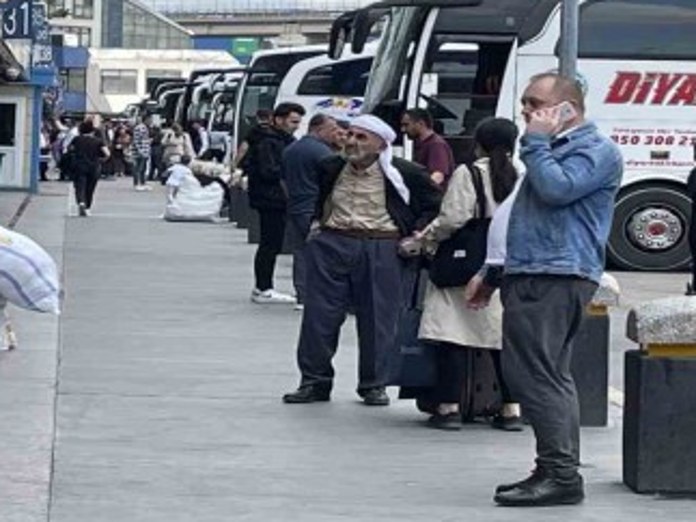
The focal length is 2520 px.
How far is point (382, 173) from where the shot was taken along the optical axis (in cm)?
1349

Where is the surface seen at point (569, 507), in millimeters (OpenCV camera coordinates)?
(897, 997, 10181)

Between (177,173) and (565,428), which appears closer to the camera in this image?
(565,428)

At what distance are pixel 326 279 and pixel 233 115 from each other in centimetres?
4091

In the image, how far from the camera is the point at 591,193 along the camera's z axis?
32.9ft

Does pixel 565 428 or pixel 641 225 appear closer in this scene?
pixel 565 428

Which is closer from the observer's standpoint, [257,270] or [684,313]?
[684,313]

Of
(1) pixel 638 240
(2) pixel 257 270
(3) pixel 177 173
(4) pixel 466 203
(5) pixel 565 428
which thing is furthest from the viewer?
(3) pixel 177 173

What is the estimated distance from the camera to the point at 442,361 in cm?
1284

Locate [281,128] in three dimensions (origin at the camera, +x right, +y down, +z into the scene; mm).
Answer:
(-598, -1186, 22590)

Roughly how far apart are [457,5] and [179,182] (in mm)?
12240

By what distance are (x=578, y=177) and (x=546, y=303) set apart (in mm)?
527

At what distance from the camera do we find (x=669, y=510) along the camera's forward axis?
10.3 m

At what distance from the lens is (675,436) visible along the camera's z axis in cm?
1058

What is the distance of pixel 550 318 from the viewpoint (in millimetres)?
10072

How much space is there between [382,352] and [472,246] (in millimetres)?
1012

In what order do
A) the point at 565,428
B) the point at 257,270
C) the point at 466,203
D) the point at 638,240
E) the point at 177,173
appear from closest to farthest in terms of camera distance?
the point at 565,428 → the point at 466,203 → the point at 257,270 → the point at 638,240 → the point at 177,173

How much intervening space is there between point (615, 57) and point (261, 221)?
8958 mm

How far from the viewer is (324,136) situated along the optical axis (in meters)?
17.4

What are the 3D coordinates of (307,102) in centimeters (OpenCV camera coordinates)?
(-73, -283, 4517)

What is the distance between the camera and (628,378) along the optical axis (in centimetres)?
1077

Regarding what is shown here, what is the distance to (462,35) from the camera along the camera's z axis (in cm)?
2906

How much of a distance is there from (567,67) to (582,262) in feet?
13.6
